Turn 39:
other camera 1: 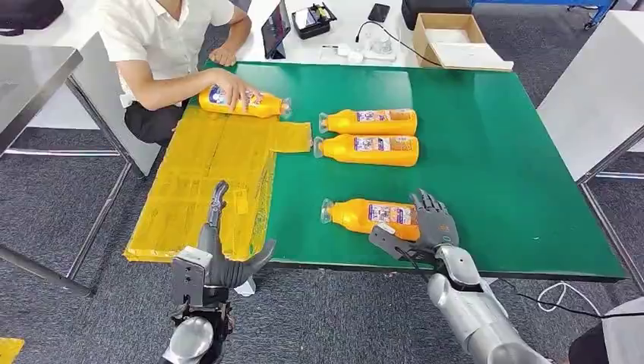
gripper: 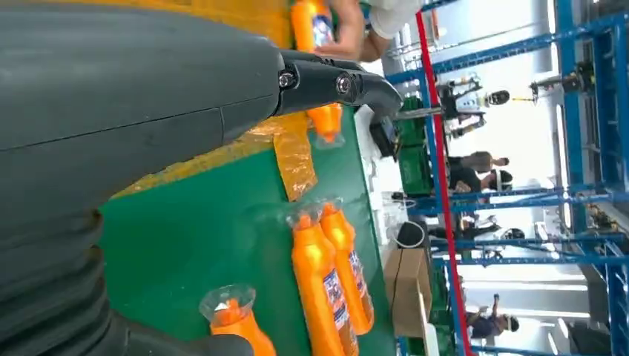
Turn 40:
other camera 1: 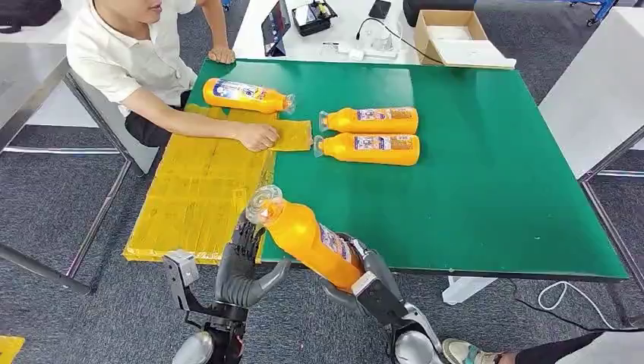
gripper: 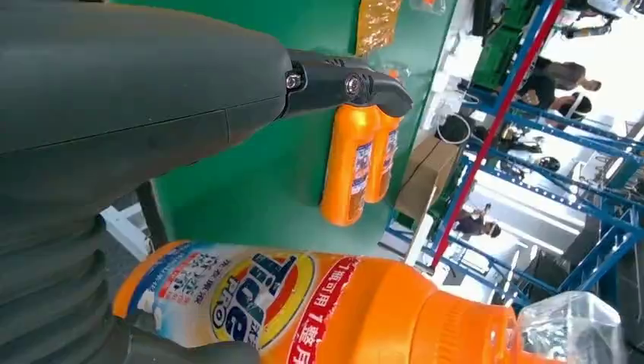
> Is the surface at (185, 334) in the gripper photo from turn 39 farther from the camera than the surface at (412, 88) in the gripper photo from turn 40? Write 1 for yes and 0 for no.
0
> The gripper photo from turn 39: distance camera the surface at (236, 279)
42.6 cm
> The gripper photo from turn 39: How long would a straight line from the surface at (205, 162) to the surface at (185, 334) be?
20.2 cm
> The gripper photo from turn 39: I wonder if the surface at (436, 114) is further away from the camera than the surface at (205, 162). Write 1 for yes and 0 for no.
1
